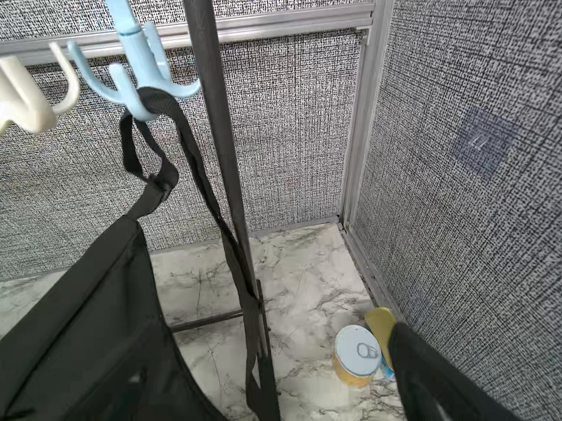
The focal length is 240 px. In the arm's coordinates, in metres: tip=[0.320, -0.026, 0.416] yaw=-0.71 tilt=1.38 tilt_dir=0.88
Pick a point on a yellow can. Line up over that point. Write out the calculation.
Yellow can: at (358, 355)
Where the gripper would land: below the picture
Offset right in the picture ≈ 0.108 m
Offset up in the picture ≈ 0.128 m
Picture right, in the arm's axes = (cos(yaw), sin(yaw)) = (cos(-0.71), sin(-0.71)) = (0.758, -0.652)
Picture up, in the arm's axes = (-sin(yaw), cos(yaw)) = (0.652, 0.758)
Move = offset right × picture right + offset up × picture up = 0.108 × (0.758, -0.652) + 0.128 × (0.652, 0.758) = (0.165, 0.027) m
New position = tip + move = (0.320, -0.026) + (0.165, 0.027) = (0.485, 0.001) m
Distance to move = √(0.165² + 0.027²) = 0.167 m
Already lined up (within 0.02 m)? 0.167 ≥ 0.02, so no
